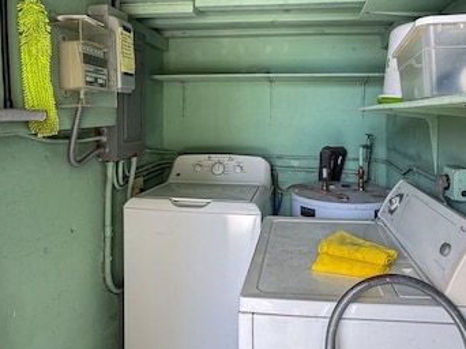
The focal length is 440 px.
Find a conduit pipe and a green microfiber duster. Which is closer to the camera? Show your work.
Conduit pipe: at (109, 220), depth ≈ 235.9 cm
Green microfiber duster: at (36, 56), depth ≈ 156.1 cm
Compare the depths: 156.1 < 235.9
Answer: green microfiber duster
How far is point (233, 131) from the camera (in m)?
3.195
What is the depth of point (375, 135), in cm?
305.8
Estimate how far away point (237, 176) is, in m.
2.879
